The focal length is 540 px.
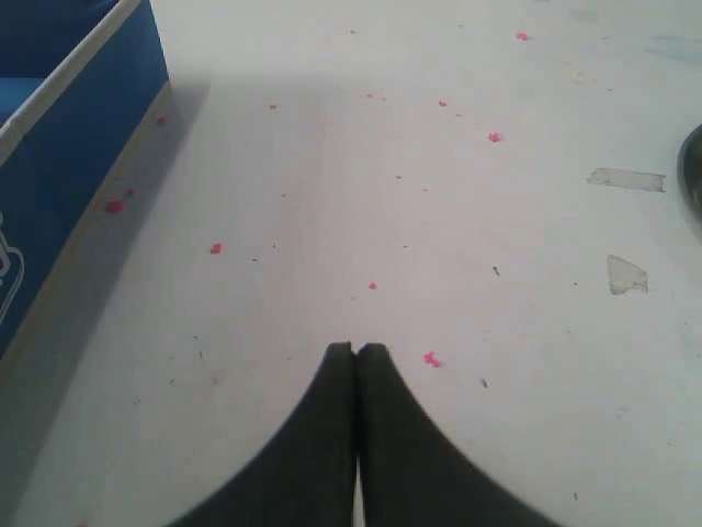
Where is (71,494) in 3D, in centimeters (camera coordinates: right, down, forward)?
(-11.3, 10.4, 22.2)

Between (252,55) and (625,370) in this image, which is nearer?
(625,370)

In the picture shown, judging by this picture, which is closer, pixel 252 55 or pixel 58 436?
pixel 58 436

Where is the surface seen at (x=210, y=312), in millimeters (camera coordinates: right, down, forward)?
(-74, 39, 288)

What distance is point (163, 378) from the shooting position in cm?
26.0

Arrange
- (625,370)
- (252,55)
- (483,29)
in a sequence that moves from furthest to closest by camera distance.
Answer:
(483,29) → (252,55) → (625,370)

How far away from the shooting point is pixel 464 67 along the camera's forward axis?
0.488 m

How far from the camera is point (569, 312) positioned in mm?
293

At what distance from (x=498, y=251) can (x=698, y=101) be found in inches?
10.53

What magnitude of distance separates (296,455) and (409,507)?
0.063 feet

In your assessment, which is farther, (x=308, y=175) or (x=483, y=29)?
(x=483, y=29)

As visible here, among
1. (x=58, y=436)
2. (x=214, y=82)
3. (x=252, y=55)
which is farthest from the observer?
(x=252, y=55)

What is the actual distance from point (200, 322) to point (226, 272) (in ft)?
0.116

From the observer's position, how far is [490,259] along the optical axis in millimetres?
319

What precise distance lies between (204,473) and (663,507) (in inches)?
7.45

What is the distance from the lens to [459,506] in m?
0.062

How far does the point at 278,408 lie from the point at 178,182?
183mm

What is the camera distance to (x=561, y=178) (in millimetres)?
376

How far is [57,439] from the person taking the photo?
23.8 centimetres

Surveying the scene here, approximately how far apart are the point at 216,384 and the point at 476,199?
0.664ft

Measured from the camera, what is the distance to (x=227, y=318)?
28.5cm

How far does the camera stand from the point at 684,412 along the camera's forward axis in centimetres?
25.2

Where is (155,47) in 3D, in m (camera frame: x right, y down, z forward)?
(-0.146, -0.144, 0.410)
